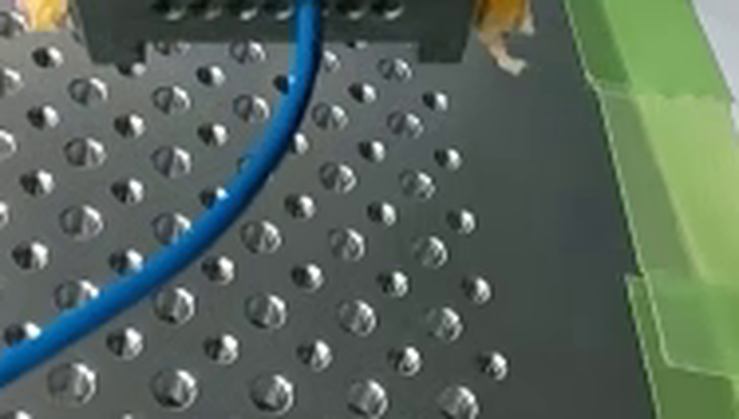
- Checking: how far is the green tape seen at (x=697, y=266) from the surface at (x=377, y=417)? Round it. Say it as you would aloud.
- Ten centimetres
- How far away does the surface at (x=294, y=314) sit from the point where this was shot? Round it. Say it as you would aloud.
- Twenty-six centimetres
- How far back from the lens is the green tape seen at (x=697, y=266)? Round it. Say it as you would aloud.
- Thirty centimetres
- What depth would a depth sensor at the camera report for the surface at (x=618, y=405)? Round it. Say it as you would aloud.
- Twenty-seven centimetres
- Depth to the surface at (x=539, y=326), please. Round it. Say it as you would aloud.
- Twenty-eight centimetres
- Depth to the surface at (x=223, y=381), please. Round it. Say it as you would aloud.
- Twenty-four centimetres
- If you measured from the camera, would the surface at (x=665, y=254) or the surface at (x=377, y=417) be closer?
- The surface at (x=377, y=417)
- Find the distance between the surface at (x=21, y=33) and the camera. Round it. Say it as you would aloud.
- Twenty-nine centimetres
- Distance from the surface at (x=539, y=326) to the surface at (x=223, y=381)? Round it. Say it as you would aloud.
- Eight centimetres
